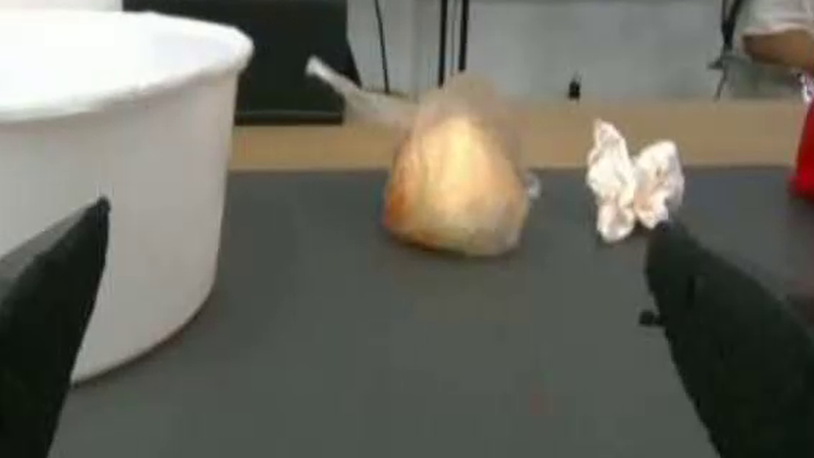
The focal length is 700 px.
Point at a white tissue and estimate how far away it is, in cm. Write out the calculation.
Location: (637, 189)
Opposite edges: (589, 185), (680, 166)
Apparent span = √((680 − 589)² + (185 − 166)²) = 93 px
Real span ≈ 5.3 cm
Depth = focal length × real span / apparent span = 700 × 5.3 / 93 = 39.9 cm
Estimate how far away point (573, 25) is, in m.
3.150
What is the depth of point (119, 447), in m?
0.242
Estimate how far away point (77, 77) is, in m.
0.409
